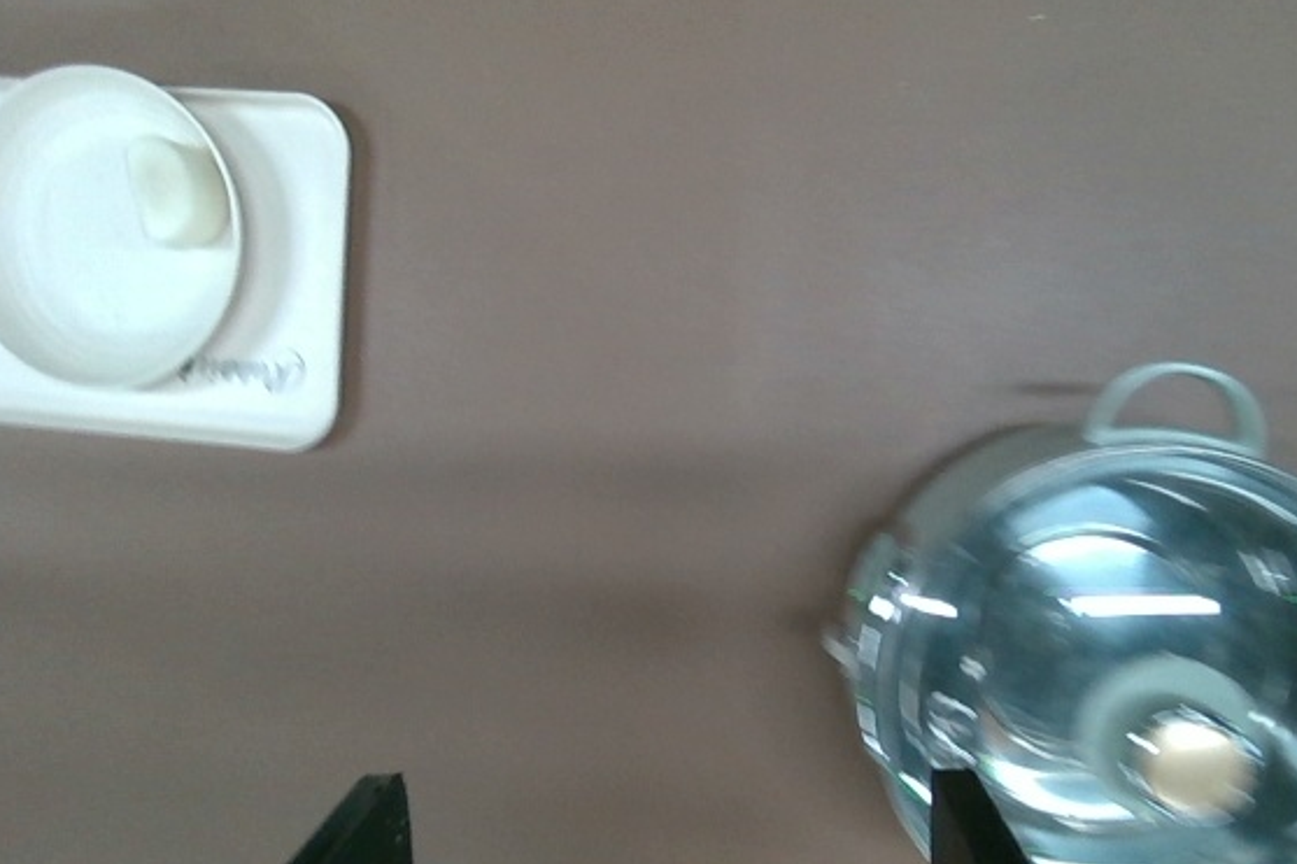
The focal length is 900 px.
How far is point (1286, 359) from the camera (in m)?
0.497
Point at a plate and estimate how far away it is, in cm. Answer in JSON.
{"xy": [105, 287], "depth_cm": 58.1}
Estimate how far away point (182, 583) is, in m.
0.595
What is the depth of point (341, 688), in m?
0.587
